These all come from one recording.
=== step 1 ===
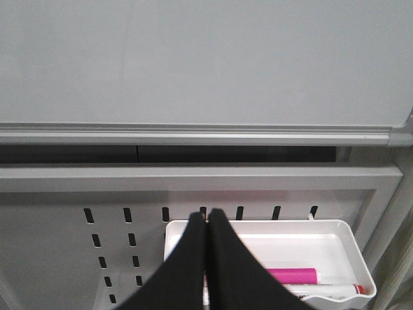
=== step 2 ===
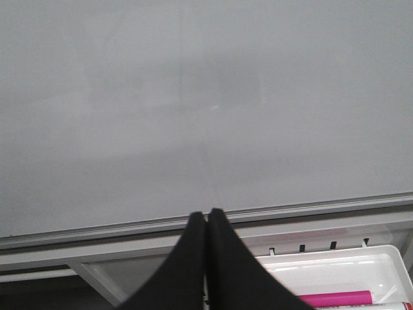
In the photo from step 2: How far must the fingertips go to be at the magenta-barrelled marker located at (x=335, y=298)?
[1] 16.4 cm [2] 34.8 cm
2
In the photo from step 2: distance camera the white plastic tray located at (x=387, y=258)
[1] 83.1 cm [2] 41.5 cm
2
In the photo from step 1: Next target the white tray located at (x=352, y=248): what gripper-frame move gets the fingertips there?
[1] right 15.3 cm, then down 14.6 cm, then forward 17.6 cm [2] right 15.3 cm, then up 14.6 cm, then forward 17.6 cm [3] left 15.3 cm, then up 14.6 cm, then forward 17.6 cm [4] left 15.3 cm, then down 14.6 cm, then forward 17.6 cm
1
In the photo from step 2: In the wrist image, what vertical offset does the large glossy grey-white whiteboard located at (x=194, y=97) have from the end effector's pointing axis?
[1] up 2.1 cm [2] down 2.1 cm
1
